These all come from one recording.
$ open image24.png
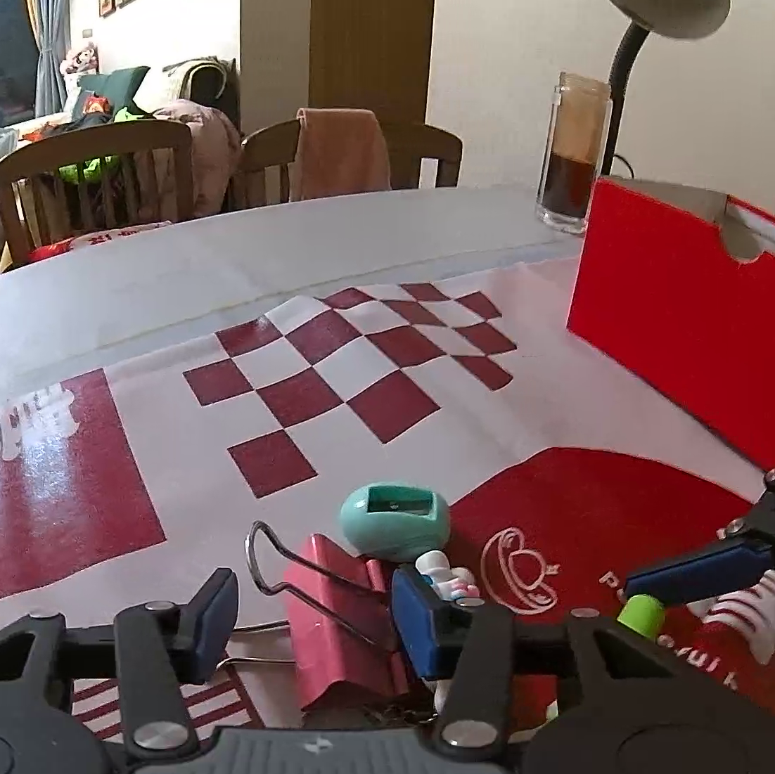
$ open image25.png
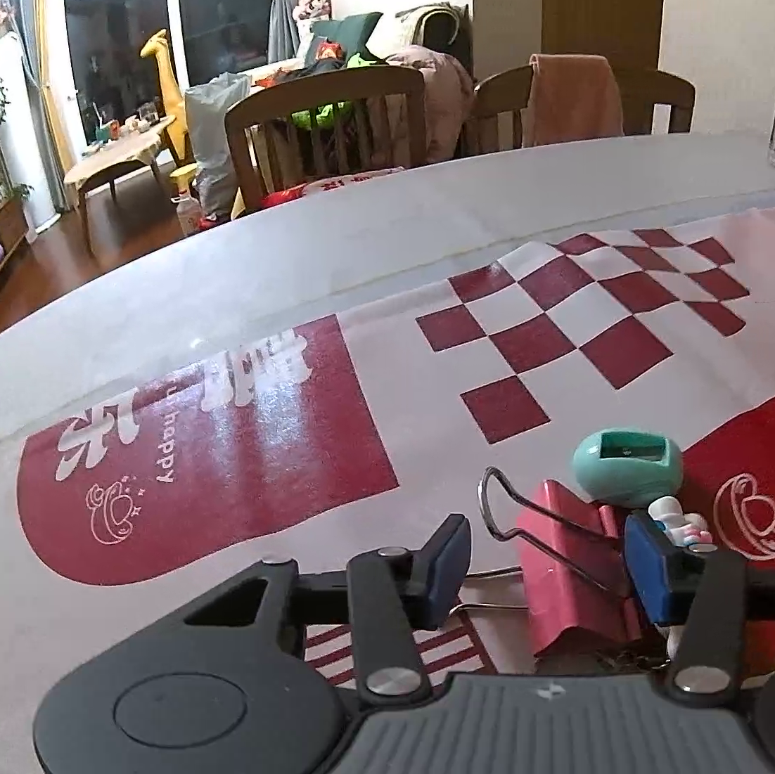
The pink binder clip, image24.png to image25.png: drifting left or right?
Right

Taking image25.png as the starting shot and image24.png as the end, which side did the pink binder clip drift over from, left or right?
Right

